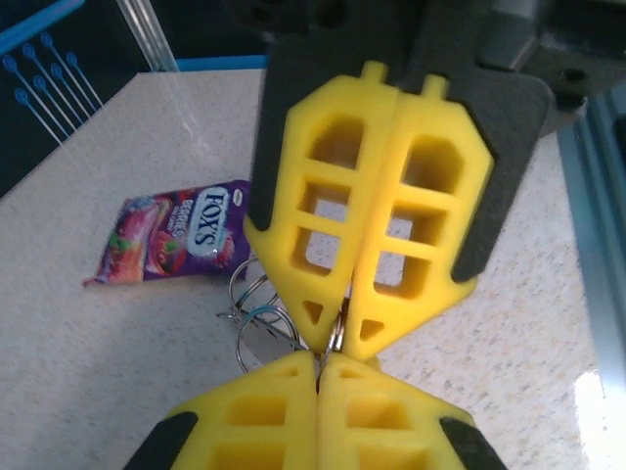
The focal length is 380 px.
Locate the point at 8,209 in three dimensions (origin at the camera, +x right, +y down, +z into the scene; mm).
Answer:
(-416, -35, 514)

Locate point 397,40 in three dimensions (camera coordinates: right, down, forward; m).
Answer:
(0.016, -0.036, 0.070)

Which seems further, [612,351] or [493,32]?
[612,351]

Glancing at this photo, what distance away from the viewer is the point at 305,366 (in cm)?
8.1

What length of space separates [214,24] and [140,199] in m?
0.439

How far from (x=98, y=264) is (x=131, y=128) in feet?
0.973

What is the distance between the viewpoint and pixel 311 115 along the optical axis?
0.246 feet

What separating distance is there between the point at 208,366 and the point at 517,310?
0.253 metres

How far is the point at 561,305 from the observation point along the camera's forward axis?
0.964 feet

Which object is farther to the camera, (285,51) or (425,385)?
(425,385)

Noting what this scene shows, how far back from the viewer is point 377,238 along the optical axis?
0.080 metres

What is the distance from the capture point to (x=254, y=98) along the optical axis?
593mm

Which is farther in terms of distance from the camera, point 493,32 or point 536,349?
point 536,349

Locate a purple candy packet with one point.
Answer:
(177, 236)

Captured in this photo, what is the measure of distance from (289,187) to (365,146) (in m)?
0.018

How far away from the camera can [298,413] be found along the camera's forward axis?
0.064 m

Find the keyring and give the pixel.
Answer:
(256, 313)

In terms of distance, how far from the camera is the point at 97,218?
0.467 metres

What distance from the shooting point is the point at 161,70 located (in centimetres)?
76.3
